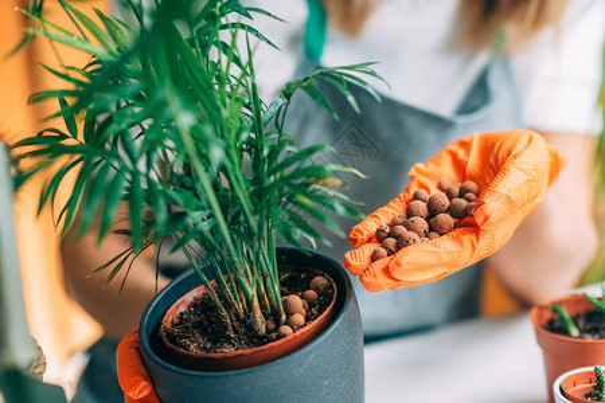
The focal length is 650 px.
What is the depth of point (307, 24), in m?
0.767
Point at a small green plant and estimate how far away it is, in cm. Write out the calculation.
Position in the image: (563, 319)
Endpoints: (551, 304), (578, 336)
Span in pixels = √((578 − 551)² + (336 − 304)²) = 42 px
True span ≈ 3.9 cm
Depth = focal length × true span / span in pixels = 650 × 3.9 / 42 = 60.4 cm
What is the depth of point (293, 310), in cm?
46.6
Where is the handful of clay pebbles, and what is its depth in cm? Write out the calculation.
Position in the image: (426, 216)
Endpoints: (373, 254), (477, 187)
Span in pixels = √((477 − 373)² + (254 − 187)²) = 124 px
True span ≈ 10.4 cm
Depth = focal length × true span / span in pixels = 650 × 10.4 / 124 = 54.5 cm
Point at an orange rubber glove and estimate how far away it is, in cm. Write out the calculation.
Position in the image: (473, 235)
Endpoints: (360, 278), (549, 147)
Span in pixels = √((549 − 360)² + (278 − 147)²) = 230 px
True span ≈ 19.2 cm
Depth = focal length × true span / span in pixels = 650 × 19.2 / 230 = 54.3 cm
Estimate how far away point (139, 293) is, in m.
0.755
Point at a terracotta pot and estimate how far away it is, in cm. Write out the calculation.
Position in the image: (245, 353)
Endpoints: (167, 348), (328, 324)
Span in pixels = √((328 − 167)² + (348 − 324)²) = 163 px
True span ≈ 10.7 cm
Depth = focal length × true span / span in pixels = 650 × 10.7 / 163 = 42.7 cm
